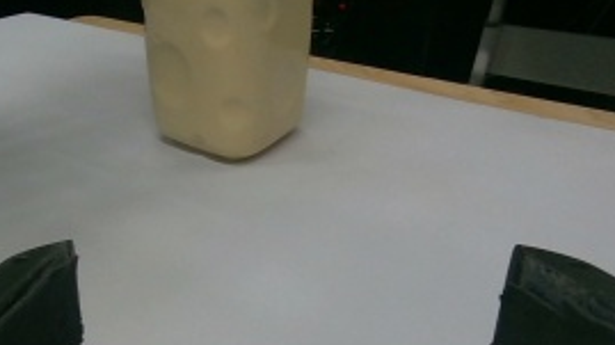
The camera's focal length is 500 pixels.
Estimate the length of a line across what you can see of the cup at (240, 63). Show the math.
True span: about 9.9 cm
Edge pixels: (147, 63), (307, 63)
Span in the image = 307 - 147 = 160 px
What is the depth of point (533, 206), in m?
0.27
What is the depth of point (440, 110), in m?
0.38
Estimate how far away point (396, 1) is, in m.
1.63
